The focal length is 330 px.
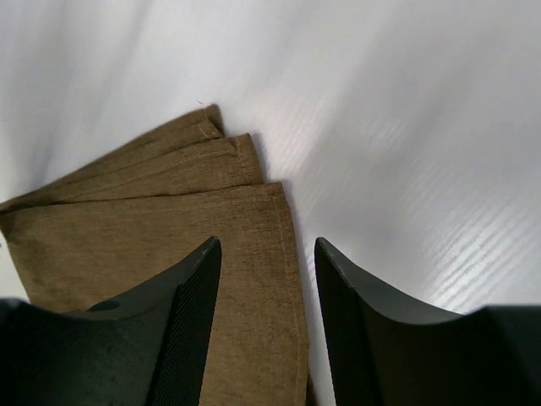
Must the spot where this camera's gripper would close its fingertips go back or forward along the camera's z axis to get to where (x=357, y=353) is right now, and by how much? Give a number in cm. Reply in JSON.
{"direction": "back", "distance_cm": 7.6}

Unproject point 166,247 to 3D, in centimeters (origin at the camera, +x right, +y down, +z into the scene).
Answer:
(-7.2, 3.1, 22.6)

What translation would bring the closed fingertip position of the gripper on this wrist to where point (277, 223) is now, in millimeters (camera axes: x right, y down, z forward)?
(6, -6, 41)

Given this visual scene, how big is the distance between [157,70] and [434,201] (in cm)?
17.6

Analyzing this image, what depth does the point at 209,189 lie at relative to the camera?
20.5 cm

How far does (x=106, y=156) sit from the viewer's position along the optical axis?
9.21 inches

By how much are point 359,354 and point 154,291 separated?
0.052m

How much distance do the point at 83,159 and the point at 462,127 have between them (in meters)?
0.246

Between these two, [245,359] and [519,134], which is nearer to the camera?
[519,134]

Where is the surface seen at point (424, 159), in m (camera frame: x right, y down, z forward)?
(0.072, -0.020, 0.155)

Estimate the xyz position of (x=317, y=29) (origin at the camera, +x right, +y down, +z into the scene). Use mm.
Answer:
(23, -86, 163)

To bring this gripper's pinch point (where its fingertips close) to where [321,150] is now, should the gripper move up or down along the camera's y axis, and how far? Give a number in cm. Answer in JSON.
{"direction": "up", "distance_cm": 4.5}

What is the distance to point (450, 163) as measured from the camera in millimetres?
152

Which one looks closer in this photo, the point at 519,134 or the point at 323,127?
the point at 519,134

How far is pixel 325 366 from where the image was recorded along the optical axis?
198mm

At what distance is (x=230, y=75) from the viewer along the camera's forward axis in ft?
0.609

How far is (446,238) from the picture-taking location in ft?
0.519

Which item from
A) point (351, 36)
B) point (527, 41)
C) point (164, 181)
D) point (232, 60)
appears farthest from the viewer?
point (164, 181)

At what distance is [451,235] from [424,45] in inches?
3.48

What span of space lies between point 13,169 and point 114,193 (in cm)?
11.9

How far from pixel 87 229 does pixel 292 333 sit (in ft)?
0.571

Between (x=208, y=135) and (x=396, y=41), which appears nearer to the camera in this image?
(x=396, y=41)

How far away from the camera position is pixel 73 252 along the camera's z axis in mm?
267

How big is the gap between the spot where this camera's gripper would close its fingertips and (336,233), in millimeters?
48

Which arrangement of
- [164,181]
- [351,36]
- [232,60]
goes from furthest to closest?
[164,181], [232,60], [351,36]

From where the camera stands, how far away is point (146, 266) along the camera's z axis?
0.777 ft

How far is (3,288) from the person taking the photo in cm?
32.3
